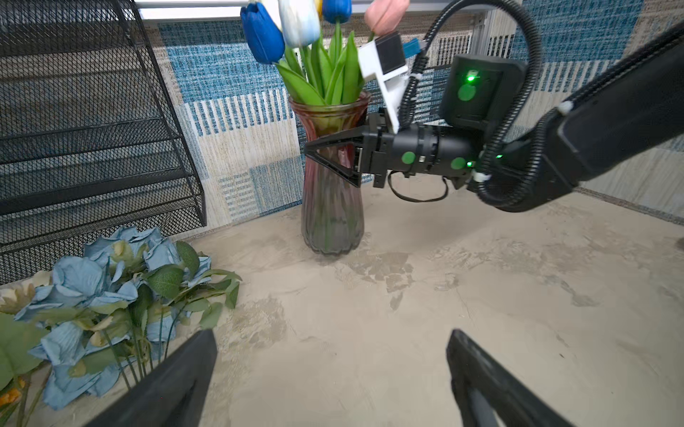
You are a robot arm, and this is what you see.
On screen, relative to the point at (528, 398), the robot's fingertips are higher.
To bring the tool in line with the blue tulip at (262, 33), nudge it left.
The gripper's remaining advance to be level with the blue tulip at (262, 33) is 21 centimeters.
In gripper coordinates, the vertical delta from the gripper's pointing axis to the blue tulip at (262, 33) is 12 centimeters up.
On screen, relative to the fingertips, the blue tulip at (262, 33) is higher.
